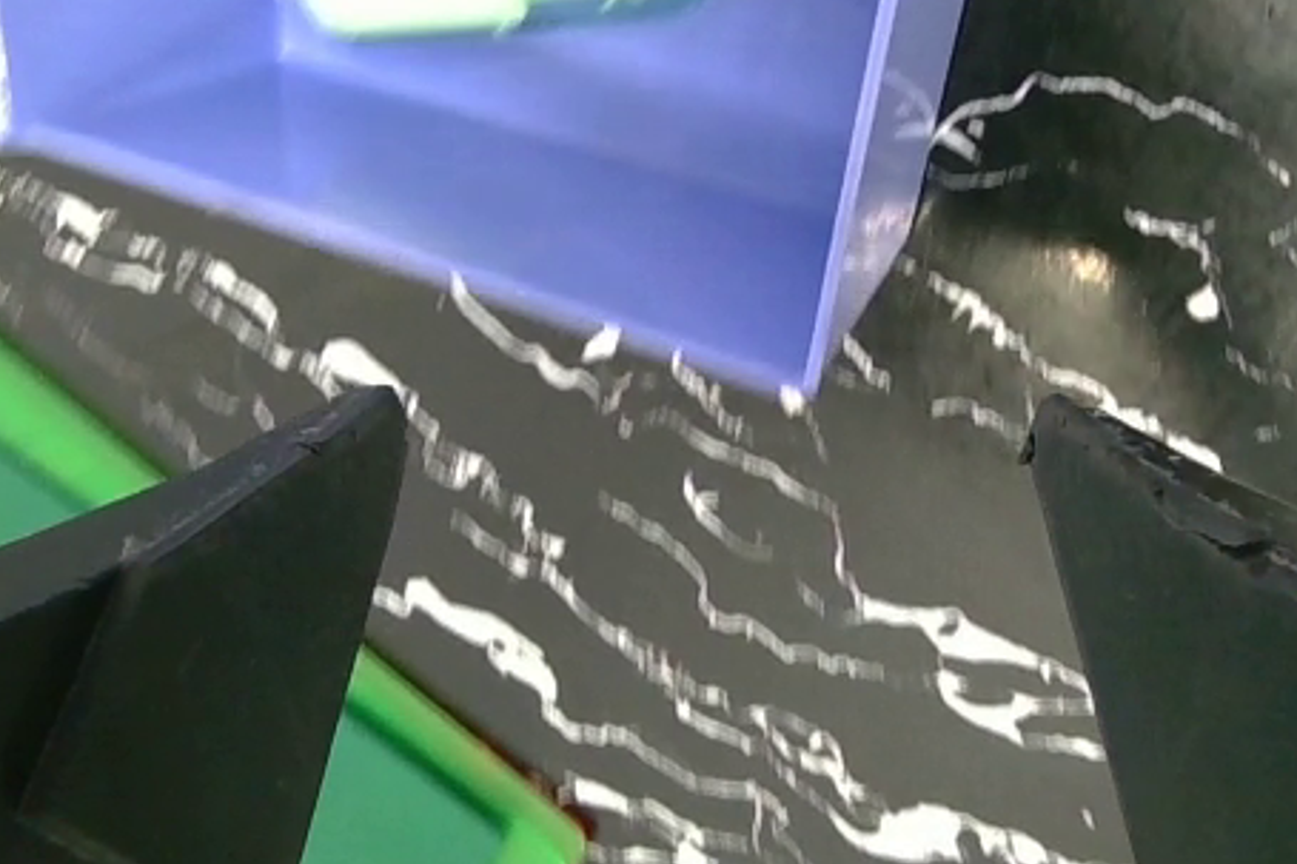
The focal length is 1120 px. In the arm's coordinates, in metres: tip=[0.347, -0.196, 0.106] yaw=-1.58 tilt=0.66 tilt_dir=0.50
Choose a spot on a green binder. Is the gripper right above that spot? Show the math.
Green binder: at (434, 854)
Spot straight below the gripper: (779, 360)
Gap right in the image ≈ -0.123 m
Gap up in the image ≈ -0.200 m
Image right, in the arm's axes = (cos(yaw), sin(yaw)) = (cos(-1.58), sin(-1.58)) = (-0.009, -1.000)
Image up, in the arm's axes = (-sin(yaw), cos(yaw)) = (1.000, -0.009)
Move = gap right · image right + gap up · image up = -0.123 · (-0.009, -1.000) + (-0.200) · (1.000, -0.009) = (-0.199, 0.125) m
Target = tip + move = (0.347, -0.196) + (-0.199, 0.125) = (0.148, -0.071) m
Length of the move = √((-0.199)² + 0.125²) = 0.235 m
Lined up (within 0.02 m)? 0.235 ≥ 0.02, so no
